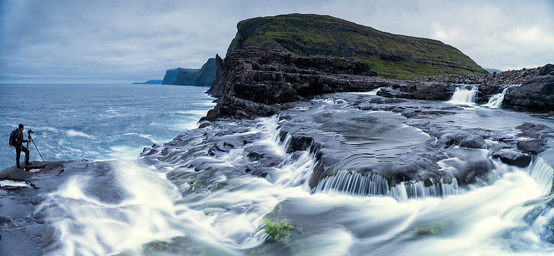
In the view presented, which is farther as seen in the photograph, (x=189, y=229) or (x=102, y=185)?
(x=102, y=185)

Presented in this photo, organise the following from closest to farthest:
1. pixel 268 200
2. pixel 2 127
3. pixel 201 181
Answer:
pixel 268 200
pixel 201 181
pixel 2 127

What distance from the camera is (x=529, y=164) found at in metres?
10.3

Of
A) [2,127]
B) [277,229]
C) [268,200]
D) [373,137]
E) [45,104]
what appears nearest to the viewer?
[277,229]

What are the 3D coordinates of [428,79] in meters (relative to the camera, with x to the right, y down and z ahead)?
(26.63, -8.52, 47.53)

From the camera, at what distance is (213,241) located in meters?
8.04

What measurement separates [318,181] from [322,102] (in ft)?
89.0

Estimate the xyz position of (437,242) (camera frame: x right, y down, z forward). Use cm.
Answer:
(427, 305, 721)

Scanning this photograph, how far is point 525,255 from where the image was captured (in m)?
6.29

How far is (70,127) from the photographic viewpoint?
134ft

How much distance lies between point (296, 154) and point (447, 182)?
6831 mm

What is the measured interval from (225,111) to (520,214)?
2916 centimetres

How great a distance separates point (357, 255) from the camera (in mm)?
7004

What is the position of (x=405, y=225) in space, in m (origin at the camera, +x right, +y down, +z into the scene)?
(3.85, 2.90, 8.10)

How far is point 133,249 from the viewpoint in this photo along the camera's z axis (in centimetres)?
759

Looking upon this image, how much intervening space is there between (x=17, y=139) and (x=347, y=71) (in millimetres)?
63681

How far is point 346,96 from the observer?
38531 mm

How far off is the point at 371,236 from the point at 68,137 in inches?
1567

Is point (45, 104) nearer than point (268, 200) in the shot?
No

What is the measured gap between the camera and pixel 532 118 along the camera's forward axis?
20.4 metres

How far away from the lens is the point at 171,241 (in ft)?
26.4

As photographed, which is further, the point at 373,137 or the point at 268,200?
the point at 373,137

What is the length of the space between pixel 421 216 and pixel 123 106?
82253 mm
